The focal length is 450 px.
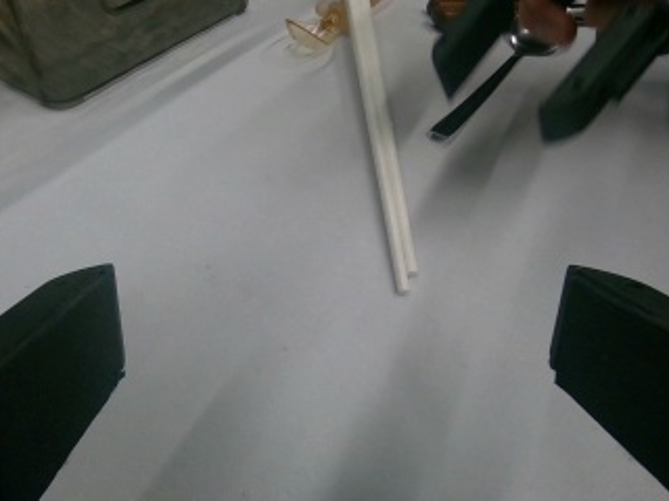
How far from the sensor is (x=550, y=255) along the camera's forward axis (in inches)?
7.30

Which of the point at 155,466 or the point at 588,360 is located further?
the point at 155,466

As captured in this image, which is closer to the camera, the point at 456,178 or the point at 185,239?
the point at 185,239

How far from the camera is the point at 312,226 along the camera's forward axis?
17.2 cm

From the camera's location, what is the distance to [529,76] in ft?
0.925

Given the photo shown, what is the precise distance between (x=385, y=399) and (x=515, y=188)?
4.81 inches

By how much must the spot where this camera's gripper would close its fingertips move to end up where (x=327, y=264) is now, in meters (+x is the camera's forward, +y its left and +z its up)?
(0.048, 0.003, 0.002)

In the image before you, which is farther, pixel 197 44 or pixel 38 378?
pixel 197 44

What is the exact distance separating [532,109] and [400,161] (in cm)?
10.0

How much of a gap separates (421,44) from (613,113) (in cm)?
11.6

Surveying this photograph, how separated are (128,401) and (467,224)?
139mm

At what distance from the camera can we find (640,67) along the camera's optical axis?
0.492 ft

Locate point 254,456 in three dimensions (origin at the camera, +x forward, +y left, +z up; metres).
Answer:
(0.116, 0.021, -0.054)

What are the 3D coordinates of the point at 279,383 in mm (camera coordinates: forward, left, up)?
(130, 16, -38)

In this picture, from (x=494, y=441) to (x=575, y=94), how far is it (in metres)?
0.104

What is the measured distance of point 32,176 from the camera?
0.162 metres

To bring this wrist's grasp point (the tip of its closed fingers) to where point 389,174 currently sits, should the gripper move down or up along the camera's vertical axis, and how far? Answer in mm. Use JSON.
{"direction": "up", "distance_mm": 40}

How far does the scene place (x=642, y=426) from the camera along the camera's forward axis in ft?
0.213

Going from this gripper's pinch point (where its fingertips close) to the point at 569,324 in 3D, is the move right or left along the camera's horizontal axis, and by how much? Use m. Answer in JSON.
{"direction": "right", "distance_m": 0.037}

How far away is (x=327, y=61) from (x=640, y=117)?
181 mm

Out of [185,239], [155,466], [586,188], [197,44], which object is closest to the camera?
[155,466]

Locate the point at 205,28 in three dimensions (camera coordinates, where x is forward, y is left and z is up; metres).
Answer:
(0.248, 0.073, 0.126)

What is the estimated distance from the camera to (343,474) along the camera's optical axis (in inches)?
4.64

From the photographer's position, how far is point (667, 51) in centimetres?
15.4

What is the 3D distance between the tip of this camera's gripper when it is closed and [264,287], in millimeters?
45

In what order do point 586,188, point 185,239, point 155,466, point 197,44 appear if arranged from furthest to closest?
point 197,44 > point 586,188 > point 185,239 > point 155,466

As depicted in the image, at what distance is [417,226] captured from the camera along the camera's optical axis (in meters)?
0.182
